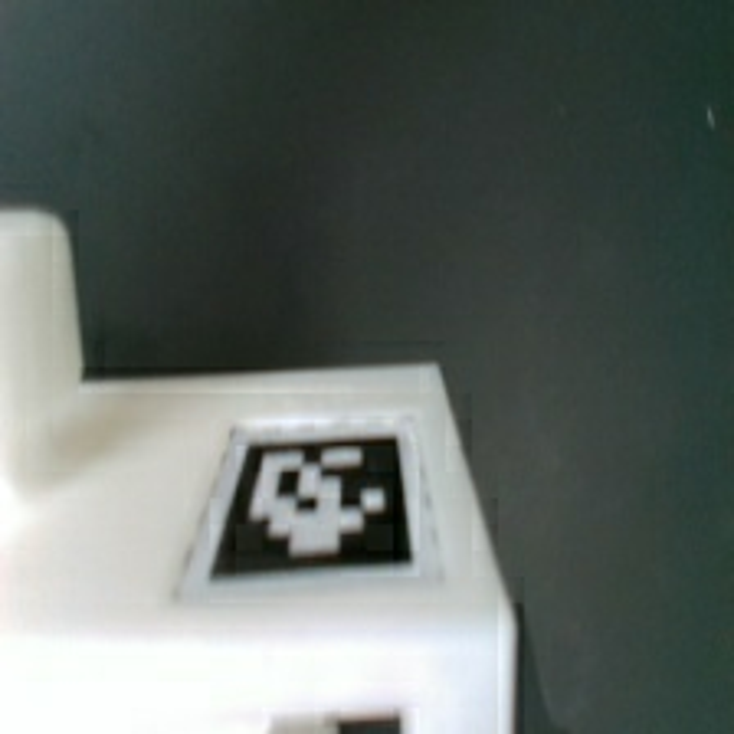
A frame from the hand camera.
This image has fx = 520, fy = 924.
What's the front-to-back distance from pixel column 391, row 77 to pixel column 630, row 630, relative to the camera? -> ~1.7 inches
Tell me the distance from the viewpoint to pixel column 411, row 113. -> ~5.1 inches
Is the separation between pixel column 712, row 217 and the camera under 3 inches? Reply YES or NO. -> NO
